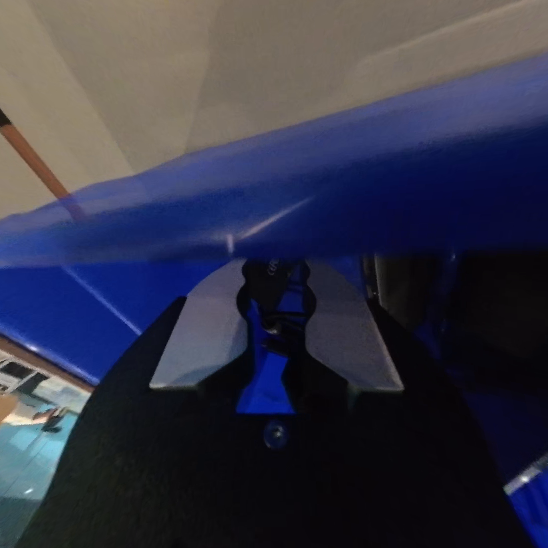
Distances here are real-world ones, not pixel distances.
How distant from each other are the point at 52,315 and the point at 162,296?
4.3 cm

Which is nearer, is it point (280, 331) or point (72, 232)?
point (72, 232)

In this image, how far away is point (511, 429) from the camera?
0.064m

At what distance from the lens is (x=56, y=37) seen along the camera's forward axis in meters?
0.105

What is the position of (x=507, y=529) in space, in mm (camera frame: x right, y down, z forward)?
(41, 45, 41)

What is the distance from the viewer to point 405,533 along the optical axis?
38 millimetres

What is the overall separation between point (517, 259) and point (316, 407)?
0.102m

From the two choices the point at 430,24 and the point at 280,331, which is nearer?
the point at 430,24

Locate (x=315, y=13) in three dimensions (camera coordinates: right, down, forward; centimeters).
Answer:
(1.4, -8.5, 7.5)

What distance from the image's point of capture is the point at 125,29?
0.311ft

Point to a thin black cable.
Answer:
(281, 318)

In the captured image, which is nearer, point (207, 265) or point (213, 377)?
point (213, 377)

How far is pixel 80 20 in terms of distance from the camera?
9.7 centimetres

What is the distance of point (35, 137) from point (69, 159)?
0.024 m

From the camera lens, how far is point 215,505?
0.132 ft

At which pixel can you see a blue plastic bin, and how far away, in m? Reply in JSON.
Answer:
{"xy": [296, 192], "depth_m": 0.027}

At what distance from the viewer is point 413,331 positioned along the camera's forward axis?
0.437ft

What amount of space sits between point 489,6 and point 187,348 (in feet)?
0.433

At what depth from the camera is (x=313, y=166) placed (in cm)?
4.6
